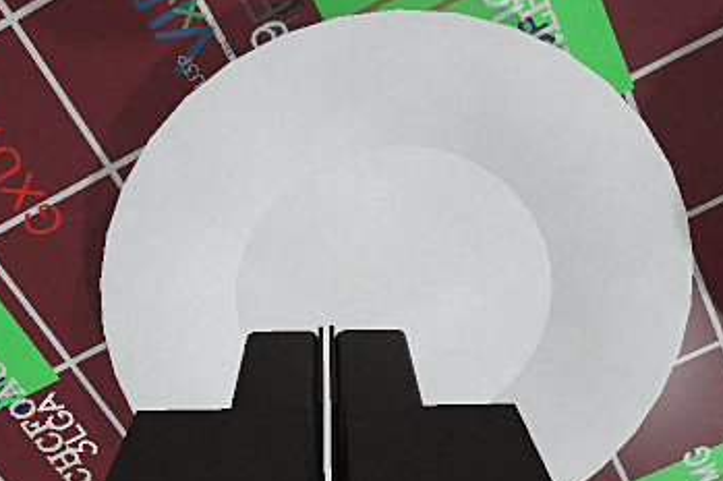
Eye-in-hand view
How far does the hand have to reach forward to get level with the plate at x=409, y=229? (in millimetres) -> 99
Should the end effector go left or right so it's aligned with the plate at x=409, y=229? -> right
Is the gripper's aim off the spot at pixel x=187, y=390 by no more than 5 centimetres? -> no
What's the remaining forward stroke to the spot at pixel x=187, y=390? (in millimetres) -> 89
